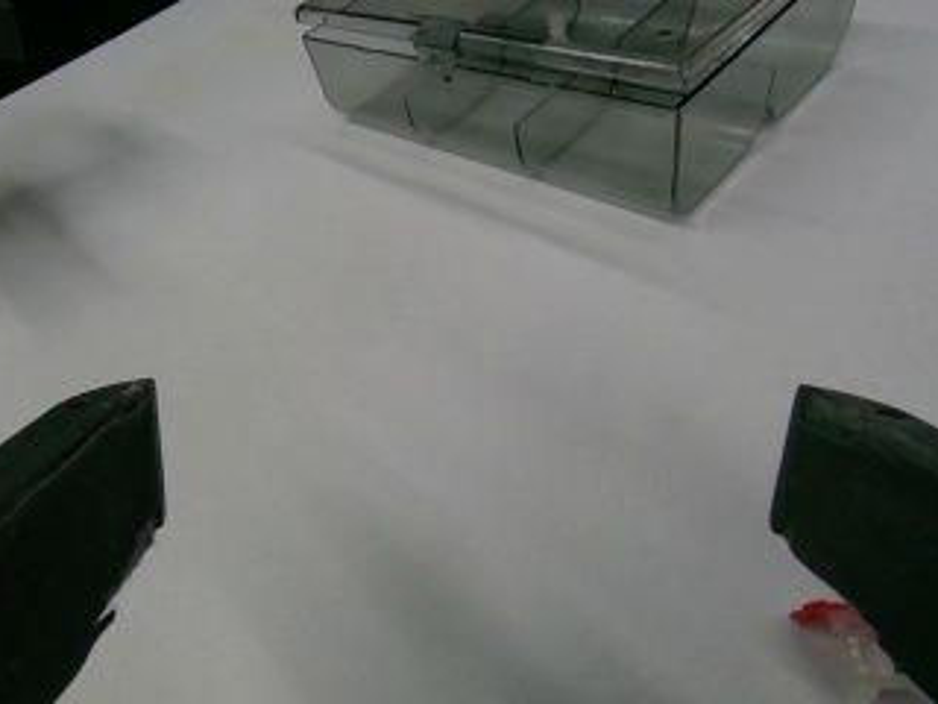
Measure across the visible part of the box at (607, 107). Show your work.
Actual span ≈ 19.3 cm
Edge pixels: (335, 107), (789, 107)
Span in pixels = 789 - 335 = 454 px
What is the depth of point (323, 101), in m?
0.339
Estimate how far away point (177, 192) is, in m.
0.318
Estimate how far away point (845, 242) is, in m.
0.184
